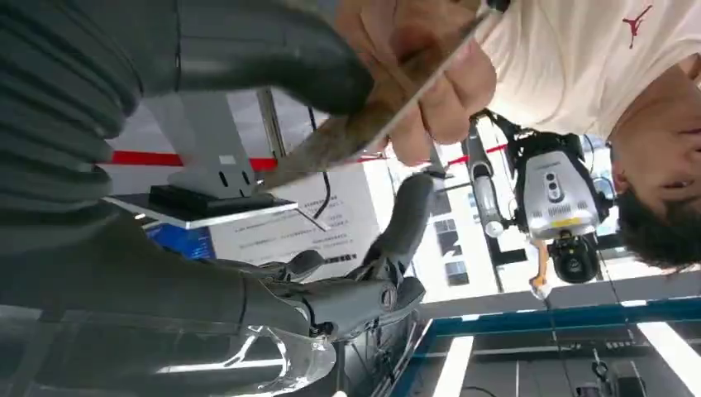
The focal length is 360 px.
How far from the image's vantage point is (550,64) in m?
0.599

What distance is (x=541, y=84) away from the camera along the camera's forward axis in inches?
24.28

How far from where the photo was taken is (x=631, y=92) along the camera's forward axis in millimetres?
599

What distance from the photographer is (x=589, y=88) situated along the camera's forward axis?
614 millimetres

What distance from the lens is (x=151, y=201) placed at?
1.003 metres

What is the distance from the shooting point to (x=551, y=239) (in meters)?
1.646

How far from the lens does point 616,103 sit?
0.614 meters

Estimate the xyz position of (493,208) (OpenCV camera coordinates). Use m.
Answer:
(0.714, 0.040, 1.794)

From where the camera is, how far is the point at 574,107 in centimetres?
63.8

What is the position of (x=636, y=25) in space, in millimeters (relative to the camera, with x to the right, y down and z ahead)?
(464, -286, 577)

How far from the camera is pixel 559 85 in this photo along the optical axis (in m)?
0.614
